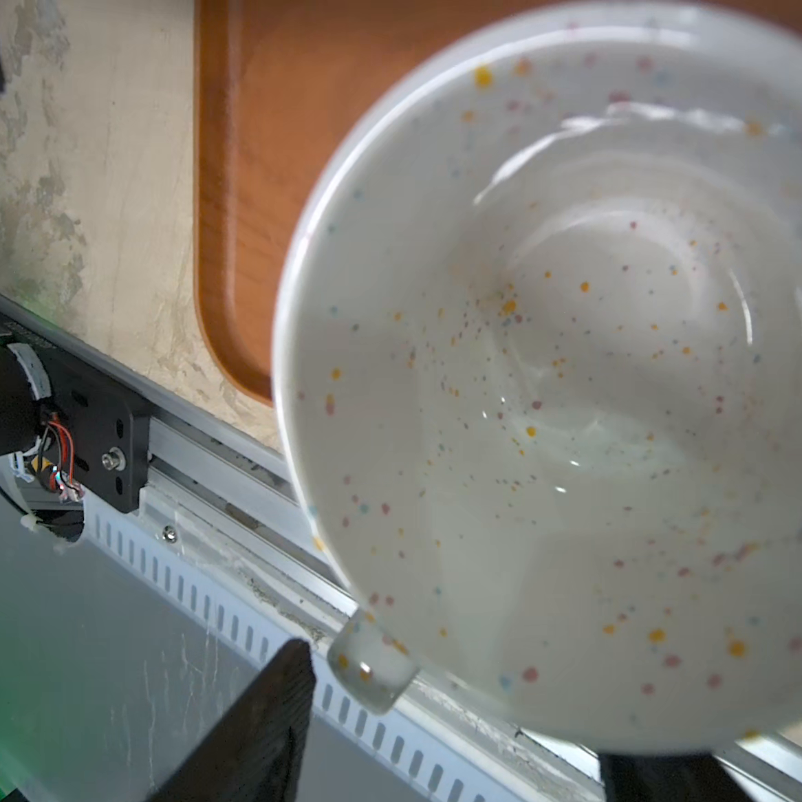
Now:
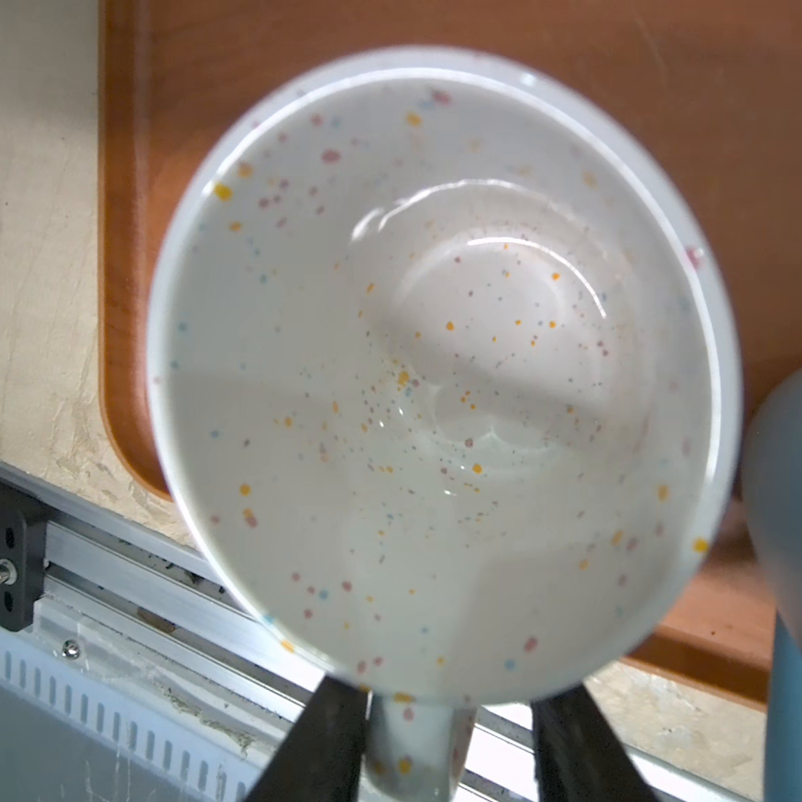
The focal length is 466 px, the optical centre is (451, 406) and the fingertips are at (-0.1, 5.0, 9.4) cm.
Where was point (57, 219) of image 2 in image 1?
[157, 116]
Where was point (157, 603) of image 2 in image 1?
[243, 501]
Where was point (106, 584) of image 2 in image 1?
[200, 479]
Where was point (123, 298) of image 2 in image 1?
[216, 194]
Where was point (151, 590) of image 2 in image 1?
[238, 488]
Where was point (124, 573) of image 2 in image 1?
[215, 470]
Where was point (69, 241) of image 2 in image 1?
[168, 139]
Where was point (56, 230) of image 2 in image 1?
[157, 127]
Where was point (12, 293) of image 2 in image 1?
[119, 195]
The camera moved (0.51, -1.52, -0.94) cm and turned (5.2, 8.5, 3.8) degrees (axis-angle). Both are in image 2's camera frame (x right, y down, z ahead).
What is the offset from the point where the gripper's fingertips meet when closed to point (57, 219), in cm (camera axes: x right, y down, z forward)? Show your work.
Match in image 1: (157, 116)
Lens distortion: small, but non-square pixels can throw off triangulation
Estimated depth ≈ 20.0 cm
Right of the camera ≈ -17.0 cm
Down from the camera ≈ -7.5 cm
Offset = (right, down, depth) - fingertips = (-17.0, -7.5, 20.0) - (-0.1, 5.0, 9.4) = (-16.9, -12.5, 10.6) cm
Would closing now pinch that exact spot? no
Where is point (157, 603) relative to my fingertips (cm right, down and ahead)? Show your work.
Match in image 1: (243, 501)
Lens distortion: small, but non-square pixels can throw off triangulation
Estimated depth ≈ 22.5 cm
Right of the camera ≈ -14.2 cm
Down from the camera ≈ 8.9 cm
Offset = (right, down, depth) - fingertips = (-14.2, 8.9, 22.5) - (-0.1, 5.0, 9.4) = (-14.1, 3.9, 13.1) cm
Would closing now pinch that exact spot? no
